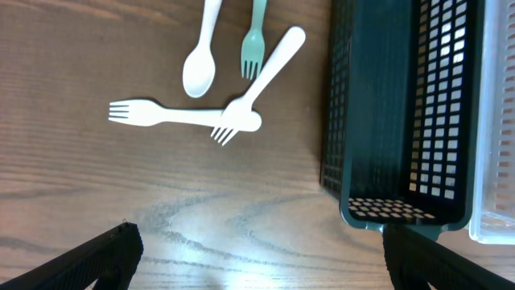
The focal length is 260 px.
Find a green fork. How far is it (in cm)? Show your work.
Pixel: (253, 47)
Endpoints: (244, 38), (264, 40)
Span in the image = √((264 - 244)² + (40 - 38)²) = 20 px
Actual span ≈ 2.2 cm
Distance = focal length · actual span / span in the image = 260 · 2.2 / 20 = 28.6 cm
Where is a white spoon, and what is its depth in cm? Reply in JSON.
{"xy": [199, 68], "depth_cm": 27.7}
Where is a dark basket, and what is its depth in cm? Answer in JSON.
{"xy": [399, 145], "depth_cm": 31.8}
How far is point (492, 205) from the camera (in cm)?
32.9
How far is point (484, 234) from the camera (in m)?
0.241
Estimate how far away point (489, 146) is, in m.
0.338
